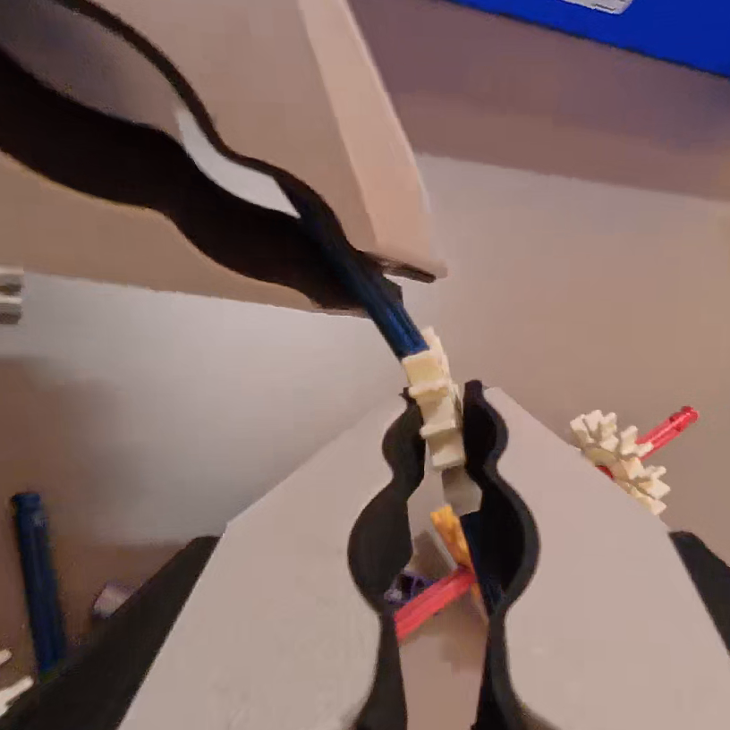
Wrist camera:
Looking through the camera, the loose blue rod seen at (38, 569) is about 6.5 inches away.
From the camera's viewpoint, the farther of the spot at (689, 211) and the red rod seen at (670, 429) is the spot at (689, 211).
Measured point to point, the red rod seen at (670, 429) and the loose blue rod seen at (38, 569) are 7.0 inches apart.
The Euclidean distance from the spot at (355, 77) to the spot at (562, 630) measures 2.9 inches.
